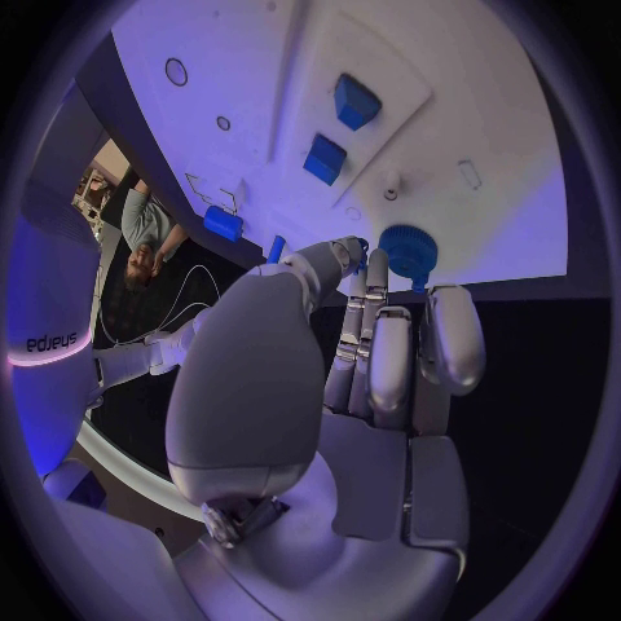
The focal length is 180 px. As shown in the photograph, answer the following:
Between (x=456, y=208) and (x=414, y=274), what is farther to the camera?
(x=414, y=274)

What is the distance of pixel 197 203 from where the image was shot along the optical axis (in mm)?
251

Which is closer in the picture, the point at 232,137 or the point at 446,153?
the point at 446,153

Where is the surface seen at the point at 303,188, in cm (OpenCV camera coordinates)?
(-0.8, -8.9, 14.4)

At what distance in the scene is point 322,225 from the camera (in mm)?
193

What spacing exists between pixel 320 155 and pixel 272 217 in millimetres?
143

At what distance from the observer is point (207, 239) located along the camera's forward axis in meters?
0.47

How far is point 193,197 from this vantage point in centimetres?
23.4

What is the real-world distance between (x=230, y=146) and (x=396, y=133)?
0.425ft

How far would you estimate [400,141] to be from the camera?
7.7 cm

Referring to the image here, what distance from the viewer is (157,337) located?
0.43m

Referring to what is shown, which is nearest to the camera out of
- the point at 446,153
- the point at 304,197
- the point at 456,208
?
the point at 446,153

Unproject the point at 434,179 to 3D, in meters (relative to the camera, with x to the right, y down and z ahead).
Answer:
(0.079, -0.069, 0.086)

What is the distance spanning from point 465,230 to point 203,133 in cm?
22.9

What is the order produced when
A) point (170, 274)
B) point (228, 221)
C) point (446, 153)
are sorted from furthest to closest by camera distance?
point (170, 274), point (228, 221), point (446, 153)

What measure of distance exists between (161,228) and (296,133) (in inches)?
54.79

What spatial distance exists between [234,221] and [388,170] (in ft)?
0.73

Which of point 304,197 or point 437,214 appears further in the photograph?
point 304,197

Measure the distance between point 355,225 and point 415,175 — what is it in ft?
0.27

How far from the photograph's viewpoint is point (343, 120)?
6.0cm

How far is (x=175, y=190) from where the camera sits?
9.40 inches

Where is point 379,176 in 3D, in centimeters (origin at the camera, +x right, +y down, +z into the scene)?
(4.8, -7.7, 10.6)

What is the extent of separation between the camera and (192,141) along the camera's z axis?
11.9cm
